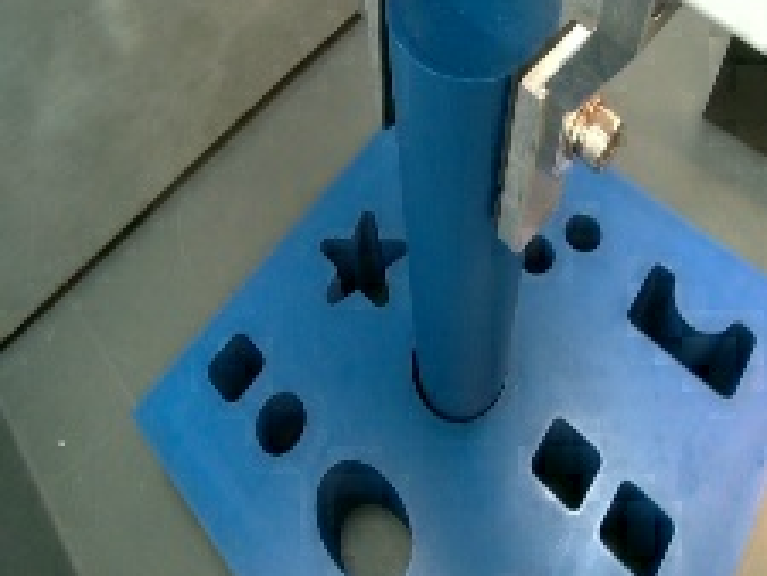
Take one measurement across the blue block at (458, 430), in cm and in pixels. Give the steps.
Actual size ≈ 24.2 cm
Edge pixels: (206, 334), (745, 539)
Size in the image = √((745 − 206)² + (539 − 334)²) = 577 px
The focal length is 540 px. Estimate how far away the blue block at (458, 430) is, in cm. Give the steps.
Depth = focal length × actual size / size in the image = 540 × 24.2 / 577 = 22.6 cm
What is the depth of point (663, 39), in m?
0.40
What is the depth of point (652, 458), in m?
0.22
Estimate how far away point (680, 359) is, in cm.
26.0
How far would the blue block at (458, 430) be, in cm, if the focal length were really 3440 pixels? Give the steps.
Depth = focal length × actual size / size in the image = 3440 × 24.2 / 577 = 144.3 cm
